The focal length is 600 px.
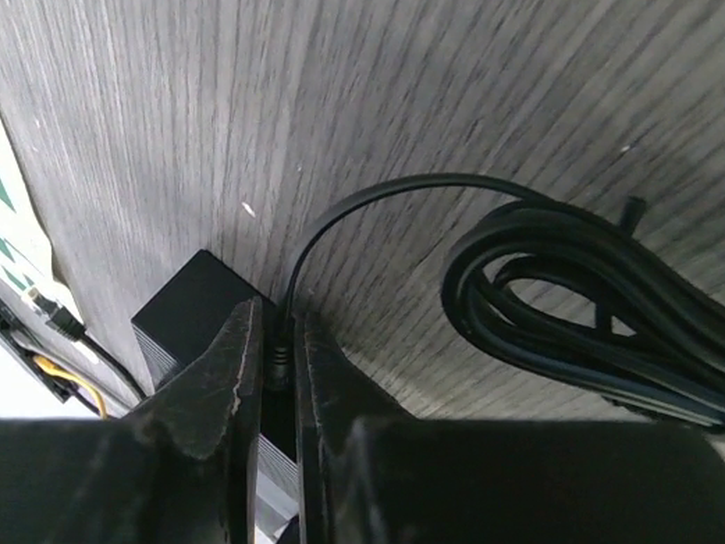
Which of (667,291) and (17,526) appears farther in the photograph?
(667,291)

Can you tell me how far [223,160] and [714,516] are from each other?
10.7 centimetres

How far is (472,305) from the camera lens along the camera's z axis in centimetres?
7.9

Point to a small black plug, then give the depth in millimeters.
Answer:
(276,369), 135 millimeters

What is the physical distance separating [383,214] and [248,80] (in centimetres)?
3.2

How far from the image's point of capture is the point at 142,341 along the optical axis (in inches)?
6.11

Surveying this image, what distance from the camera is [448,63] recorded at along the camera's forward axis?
0.074 metres

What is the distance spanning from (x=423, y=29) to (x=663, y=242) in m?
0.038

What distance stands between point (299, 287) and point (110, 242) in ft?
0.341

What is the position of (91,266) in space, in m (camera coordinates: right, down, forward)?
(-0.118, -0.002, 0.250)

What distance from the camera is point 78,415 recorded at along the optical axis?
81.1cm

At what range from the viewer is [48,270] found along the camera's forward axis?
302mm

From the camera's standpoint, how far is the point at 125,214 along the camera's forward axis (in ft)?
0.592

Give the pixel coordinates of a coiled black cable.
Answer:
[604, 309]

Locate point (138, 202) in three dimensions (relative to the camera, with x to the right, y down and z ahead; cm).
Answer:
(-6.5, -2.0, 16.7)

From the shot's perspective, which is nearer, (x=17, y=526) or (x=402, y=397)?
(x=17, y=526)

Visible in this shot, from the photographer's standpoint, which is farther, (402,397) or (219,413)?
(402,397)

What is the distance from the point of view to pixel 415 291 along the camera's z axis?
4.46 inches

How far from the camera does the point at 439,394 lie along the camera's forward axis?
136 mm
